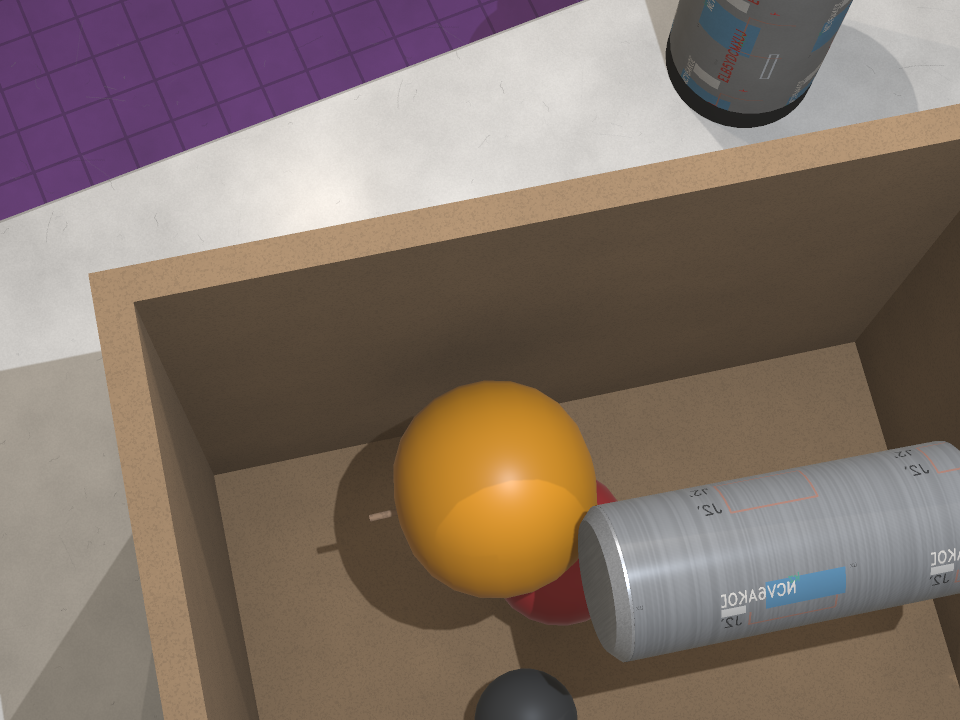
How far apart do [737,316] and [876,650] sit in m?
0.153

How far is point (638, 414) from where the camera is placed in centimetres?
72.6

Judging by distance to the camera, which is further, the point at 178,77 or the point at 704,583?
the point at 178,77

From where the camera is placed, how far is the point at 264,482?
2.334 feet

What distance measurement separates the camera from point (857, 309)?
2.267 feet

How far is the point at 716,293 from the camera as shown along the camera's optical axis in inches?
24.69

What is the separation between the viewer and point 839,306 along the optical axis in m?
0.681

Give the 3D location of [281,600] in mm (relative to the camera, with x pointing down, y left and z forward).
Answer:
(97, 80, 697)

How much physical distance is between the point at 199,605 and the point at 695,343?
9.90 inches

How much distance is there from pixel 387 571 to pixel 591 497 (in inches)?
5.20

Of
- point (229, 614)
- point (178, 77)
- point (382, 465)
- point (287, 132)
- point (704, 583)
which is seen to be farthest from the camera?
point (178, 77)

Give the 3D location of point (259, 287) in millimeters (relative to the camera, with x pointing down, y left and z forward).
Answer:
(-22, 66, 516)

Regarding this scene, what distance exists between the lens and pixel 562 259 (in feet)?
1.817

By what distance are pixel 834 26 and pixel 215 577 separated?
0.331 meters

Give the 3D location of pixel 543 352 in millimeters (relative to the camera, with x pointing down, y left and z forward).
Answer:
(-3, -24, 649)

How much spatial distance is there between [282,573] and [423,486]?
0.440ft

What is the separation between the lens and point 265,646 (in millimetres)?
692

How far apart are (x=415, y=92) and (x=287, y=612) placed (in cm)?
23.8

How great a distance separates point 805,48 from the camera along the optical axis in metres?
0.704

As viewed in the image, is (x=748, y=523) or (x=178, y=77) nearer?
(x=748, y=523)

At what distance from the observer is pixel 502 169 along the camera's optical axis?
760 mm

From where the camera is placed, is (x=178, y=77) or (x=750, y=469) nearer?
(x=750, y=469)

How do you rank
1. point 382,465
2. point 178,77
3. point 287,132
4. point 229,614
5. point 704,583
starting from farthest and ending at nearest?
1. point 178,77
2. point 287,132
3. point 382,465
4. point 229,614
5. point 704,583
